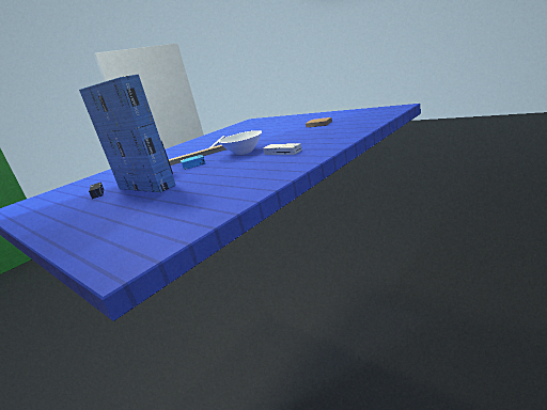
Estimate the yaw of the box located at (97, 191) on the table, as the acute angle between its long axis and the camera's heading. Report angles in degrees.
19

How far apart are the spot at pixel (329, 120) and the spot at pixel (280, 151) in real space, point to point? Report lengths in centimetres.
27.1

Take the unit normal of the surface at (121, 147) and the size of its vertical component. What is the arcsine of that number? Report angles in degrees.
0

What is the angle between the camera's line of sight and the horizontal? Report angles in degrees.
22

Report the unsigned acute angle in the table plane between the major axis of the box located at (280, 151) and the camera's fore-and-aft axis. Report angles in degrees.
45

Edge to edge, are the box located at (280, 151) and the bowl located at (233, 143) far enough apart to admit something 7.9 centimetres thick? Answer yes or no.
No

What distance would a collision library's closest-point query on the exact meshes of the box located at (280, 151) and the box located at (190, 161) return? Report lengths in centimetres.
13.9

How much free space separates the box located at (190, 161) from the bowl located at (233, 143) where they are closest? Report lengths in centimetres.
4.8

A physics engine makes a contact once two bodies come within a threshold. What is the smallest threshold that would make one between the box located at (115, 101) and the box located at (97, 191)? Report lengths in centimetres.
3.2

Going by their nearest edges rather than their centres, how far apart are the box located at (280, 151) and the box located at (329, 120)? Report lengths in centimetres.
21.0

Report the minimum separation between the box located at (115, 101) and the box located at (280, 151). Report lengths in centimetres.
19.8

